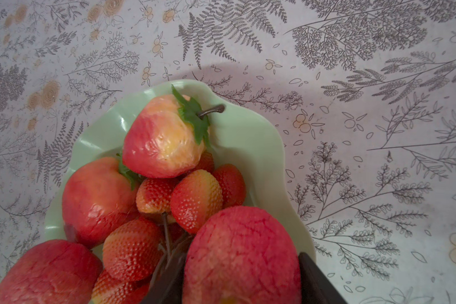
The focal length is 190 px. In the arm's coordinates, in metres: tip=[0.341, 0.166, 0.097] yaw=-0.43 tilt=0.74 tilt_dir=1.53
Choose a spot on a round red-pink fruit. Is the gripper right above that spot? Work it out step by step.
Round red-pink fruit: pixel (42, 284)
Going straight down, the gripper lands at: (240, 264)
Gap right in the image ≈ -0.131 m
Gap up in the image ≈ -0.021 m
Image right, in the arm's axes = (cos(yaw), sin(yaw)) = (cos(-0.43), sin(-0.43)) = (0.909, -0.417)
Image up, in the arm's axes = (-sin(yaw), cos(yaw)) = (0.417, 0.909)
Move = gap right × image right + gap up × image up = -0.131 × (0.909, -0.417) + (-0.021) × (0.417, 0.909) = (-0.128, 0.036) m
Target = tip + move = (0.341, 0.166) + (-0.128, 0.036) = (0.213, 0.202) m
Distance to move = √((-0.128)² + 0.036²) = 0.133 m
Lined up (within 0.02 m)? 0.133 ≥ 0.02, so no
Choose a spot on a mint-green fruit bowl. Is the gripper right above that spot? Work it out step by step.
Mint-green fruit bowl: pixel (238, 129)
Going straight down, the gripper lands at: (240, 264)
Gap right in the image ≈ -0.011 m
Gap up in the image ≈ 0.076 m
Image right, in the arm's axes = (cos(yaw), sin(yaw)) = (cos(-0.43), sin(-0.43)) = (0.909, -0.417)
Image up, in the arm's axes = (-sin(yaw), cos(yaw)) = (0.417, 0.909)
Move = gap right × image right + gap up × image up = -0.011 × (0.909, -0.417) + 0.076 × (0.417, 0.909) = (0.022, 0.074) m
Target = tip + move = (0.341, 0.166) + (0.022, 0.074) = (0.363, 0.240) m
Distance to move = √(0.022² + 0.074²) = 0.077 m
Lined up (within 0.02 m)? 0.077 ≥ 0.02, so no
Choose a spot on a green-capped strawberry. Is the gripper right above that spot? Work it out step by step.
Green-capped strawberry: pixel (159, 141)
Going straight down, the gripper lands at: (240, 264)
Gap right in the image ≈ -0.049 m
Gap up in the image ≈ 0.062 m
Image right, in the arm's axes = (cos(yaw), sin(yaw)) = (cos(-0.43), sin(-0.43)) = (0.909, -0.417)
Image up, in the arm's axes = (-sin(yaw), cos(yaw)) = (0.417, 0.909)
Move = gap right × image right + gap up × image up = -0.049 × (0.909, -0.417) + 0.062 × (0.417, 0.909) = (-0.019, 0.077) m
Target = tip + move = (0.341, 0.166) + (-0.019, 0.077) = (0.322, 0.243) m
Distance to move = √((-0.019)² + 0.077²) = 0.079 m
Lined up (within 0.02 m)? 0.079 ≥ 0.02, so no
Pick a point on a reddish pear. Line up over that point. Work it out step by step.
Reddish pear: pixel (95, 200)
Going straight down, the gripper lands at: (240, 264)
Gap right in the image ≈ -0.118 m
Gap up in the image ≈ 0.029 m
Image right, in the arm's axes = (cos(yaw), sin(yaw)) = (cos(-0.43), sin(-0.43)) = (0.909, -0.417)
Image up, in the arm's axes = (-sin(yaw), cos(yaw)) = (0.417, 0.909)
Move = gap right × image right + gap up × image up = -0.118 × (0.909, -0.417) + 0.029 × (0.417, 0.909) = (-0.095, 0.076) m
Target = tip + move = (0.341, 0.166) + (-0.095, 0.076) = (0.246, 0.242) m
Distance to move = √((-0.095)² + 0.076²) = 0.122 m
Lined up before moving (within 0.02 m)? 0.122 ≥ 0.02, so no
